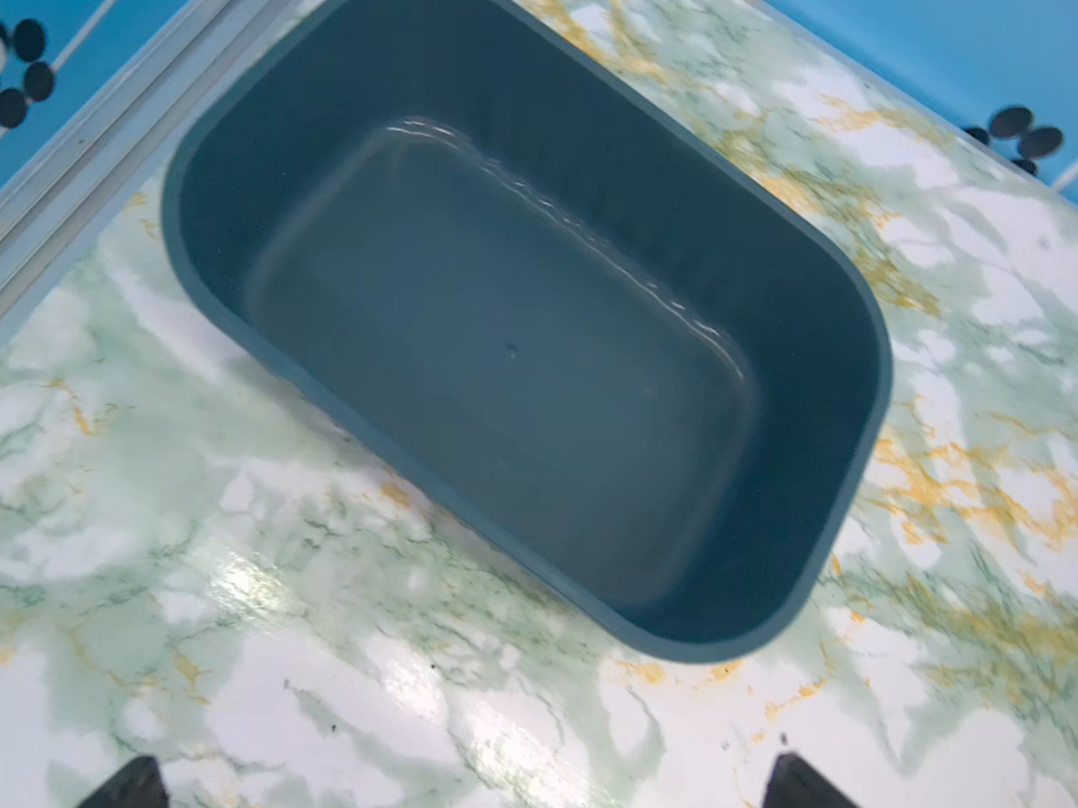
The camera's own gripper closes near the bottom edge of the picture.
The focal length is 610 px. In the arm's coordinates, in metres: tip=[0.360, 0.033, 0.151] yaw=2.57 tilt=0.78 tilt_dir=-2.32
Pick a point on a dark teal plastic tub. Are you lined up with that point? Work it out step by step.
Dark teal plastic tub: pixel (229, 176)
Where the gripper would land if lowered vertically: (385, 703)
Gap right in the picture ≈ -0.066 m
Gap up in the picture ≈ 0.169 m
Picture right, in the arm's axes = (cos(yaw), sin(yaw)) = (cos(2.57), sin(2.57)) = (-0.841, 0.541)
Picture up, in the arm's axes = (-sin(yaw), cos(yaw)) = (-0.541, -0.841)
Move = gap right × picture right + gap up × picture up = -0.066 × (-0.841, 0.541) + 0.169 × (-0.541, -0.841) = (-0.036, -0.178) m
Target = tip + move = (0.360, 0.033) + (-0.036, -0.178) = (0.324, -0.145) m
Length of the move = √((-0.036)² + (-0.178)²) = 0.182 m
Lined up (within 0.02 m)? 0.182 ≥ 0.02, so no
